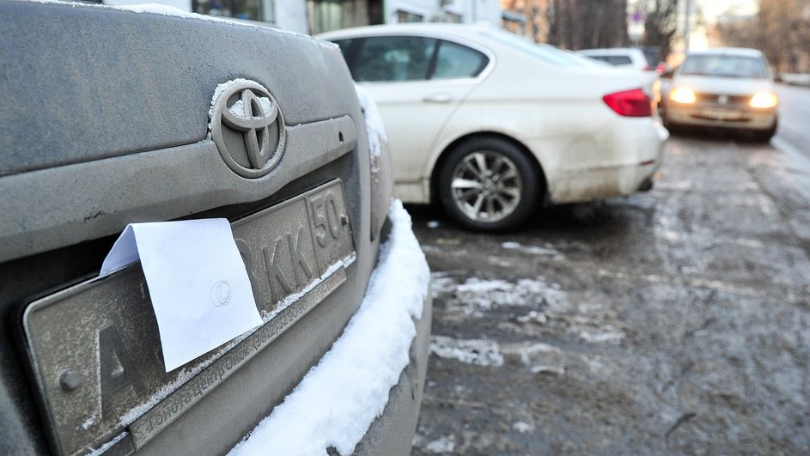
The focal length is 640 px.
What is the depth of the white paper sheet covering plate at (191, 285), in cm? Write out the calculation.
Endpoints: (130, 223), (197, 358)
Physical size ≈ 21.7 cm
Size in the image = √((197 - 130)² + (358 - 223)²) = 151 px
Depth = focal length · physical size / size in the image = 640 · 21.7 / 151 = 92.0 cm
